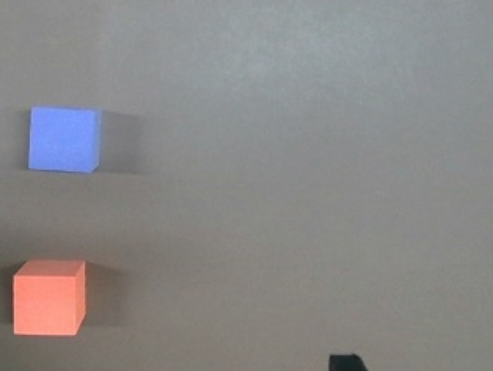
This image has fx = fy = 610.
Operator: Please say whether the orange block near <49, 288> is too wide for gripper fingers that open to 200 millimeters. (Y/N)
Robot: N.
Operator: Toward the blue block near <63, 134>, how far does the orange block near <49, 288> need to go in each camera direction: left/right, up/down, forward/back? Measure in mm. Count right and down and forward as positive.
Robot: (18, -151, -20)
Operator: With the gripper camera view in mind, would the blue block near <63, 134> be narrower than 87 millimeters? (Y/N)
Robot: Y.
